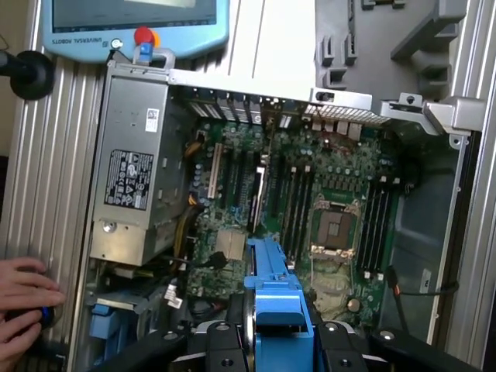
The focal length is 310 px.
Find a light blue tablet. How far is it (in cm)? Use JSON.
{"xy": [81, 29], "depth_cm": 47.7}
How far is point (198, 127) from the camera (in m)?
0.487
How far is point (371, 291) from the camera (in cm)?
47.9
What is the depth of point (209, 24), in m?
0.461
